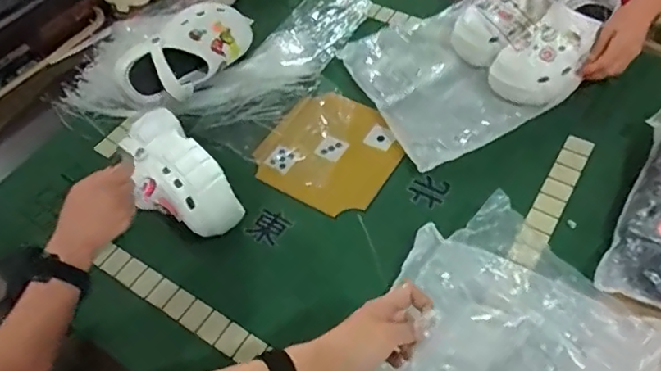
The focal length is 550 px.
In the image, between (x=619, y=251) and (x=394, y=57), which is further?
(x=394, y=57)

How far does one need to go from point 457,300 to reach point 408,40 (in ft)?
1.53

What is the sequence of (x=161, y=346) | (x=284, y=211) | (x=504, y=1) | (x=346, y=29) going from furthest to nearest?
(x=346, y=29) → (x=504, y=1) → (x=284, y=211) → (x=161, y=346)

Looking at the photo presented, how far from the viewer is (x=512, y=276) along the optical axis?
27.57 inches

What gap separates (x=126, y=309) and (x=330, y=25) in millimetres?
612

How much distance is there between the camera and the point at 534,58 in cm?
82.9

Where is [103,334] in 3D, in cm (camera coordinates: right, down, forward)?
(-28.6, 18.8, 69.2)

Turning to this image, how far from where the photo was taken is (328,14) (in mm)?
1030

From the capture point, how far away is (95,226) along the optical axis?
67.0cm

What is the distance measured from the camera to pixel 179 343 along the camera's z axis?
27.44 inches

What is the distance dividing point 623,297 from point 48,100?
90.0cm

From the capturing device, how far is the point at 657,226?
0.68 metres

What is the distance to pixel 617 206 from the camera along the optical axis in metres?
0.75

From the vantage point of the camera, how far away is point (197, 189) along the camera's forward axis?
708mm

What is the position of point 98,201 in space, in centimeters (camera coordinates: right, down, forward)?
(-28.0, 1.9, 66.2)

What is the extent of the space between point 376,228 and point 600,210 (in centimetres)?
30.4

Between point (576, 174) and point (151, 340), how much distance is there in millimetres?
620

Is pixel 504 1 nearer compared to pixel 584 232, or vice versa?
pixel 584 232

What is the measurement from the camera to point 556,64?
830 mm

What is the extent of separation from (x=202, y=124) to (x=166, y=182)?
0.638ft

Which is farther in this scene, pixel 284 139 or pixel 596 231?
pixel 284 139

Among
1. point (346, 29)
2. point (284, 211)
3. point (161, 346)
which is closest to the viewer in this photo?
point (161, 346)

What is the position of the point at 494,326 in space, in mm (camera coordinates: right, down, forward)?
(174, 150, 590)
